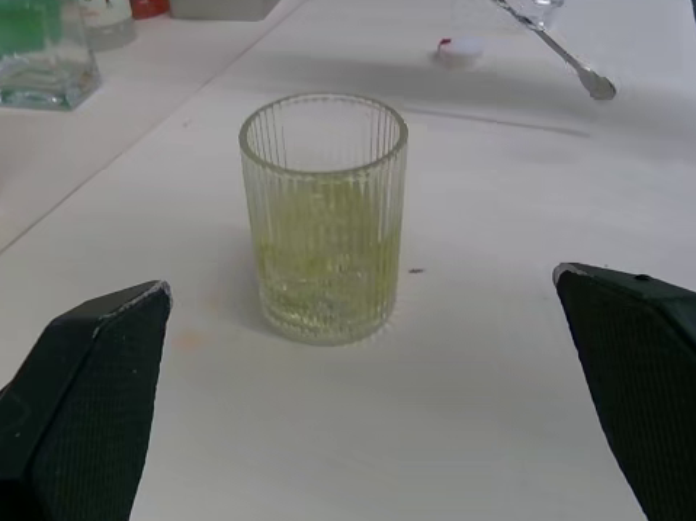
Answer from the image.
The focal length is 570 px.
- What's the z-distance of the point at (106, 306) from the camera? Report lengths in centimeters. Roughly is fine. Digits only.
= 8
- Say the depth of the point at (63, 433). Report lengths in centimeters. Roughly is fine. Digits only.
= 6
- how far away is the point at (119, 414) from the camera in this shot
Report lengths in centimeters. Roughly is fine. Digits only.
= 7
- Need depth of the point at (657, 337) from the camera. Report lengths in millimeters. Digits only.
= 75
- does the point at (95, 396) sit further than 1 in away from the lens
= Yes.
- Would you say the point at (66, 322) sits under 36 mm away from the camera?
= No.
